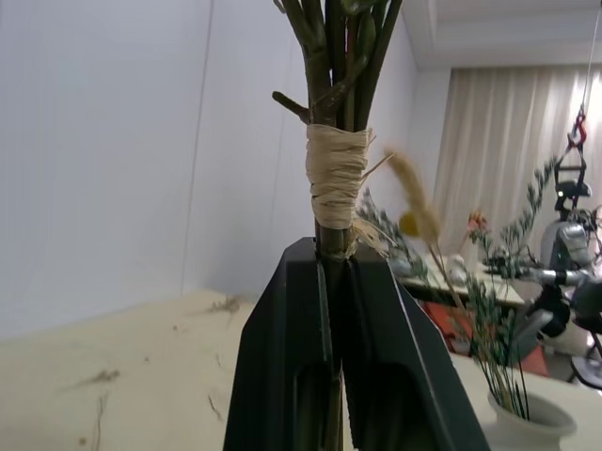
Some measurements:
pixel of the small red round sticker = small red round sticker not visible
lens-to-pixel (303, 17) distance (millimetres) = 71
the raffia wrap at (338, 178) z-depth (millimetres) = 76
